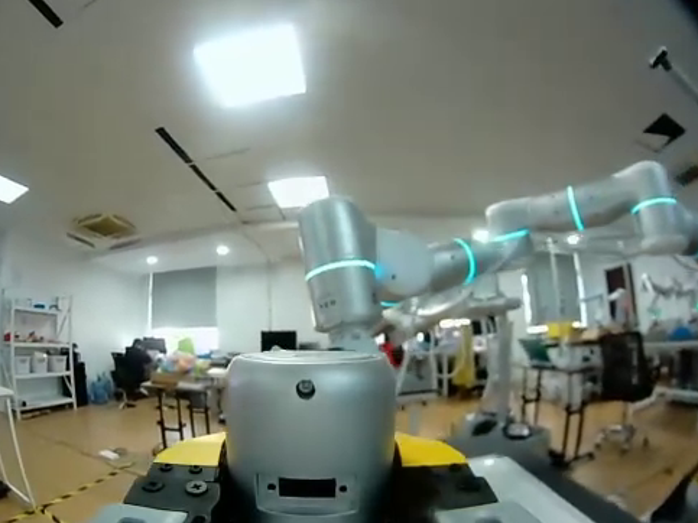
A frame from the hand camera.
Determine the distance from the surface at column 434, row 364 to the surface at column 149, row 321. In metres, please. Return JSON.
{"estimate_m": 5.24}

Say the depth of the surface at column 317, row 285. In metres, please. Return JSON.
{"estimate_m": 0.41}

Estimate how far from the lens the surface at column 434, row 364 is. In metres, please. Return JSON.
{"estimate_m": 4.39}

I need to know which is nearer the camera, the surface at column 201, row 220 or the surface at column 494, row 445. Return JSON.
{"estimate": "surface at column 494, row 445"}

How far away from the viewer does the surface at column 262, row 320 sit? In metres, please. Return JSON.
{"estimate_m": 5.06}

I'd like the distance from the camera to the surface at column 149, row 321. In metres, please. Return JSON.
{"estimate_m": 4.94}

Estimate the camera's range to the surface at column 67, row 377. In metres, please. Return JSON.
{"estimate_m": 2.85}

In the actual world, the surface at column 494, row 445 is how far from the surface at column 317, row 285? In metres, please. Return JSON.
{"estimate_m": 0.54}

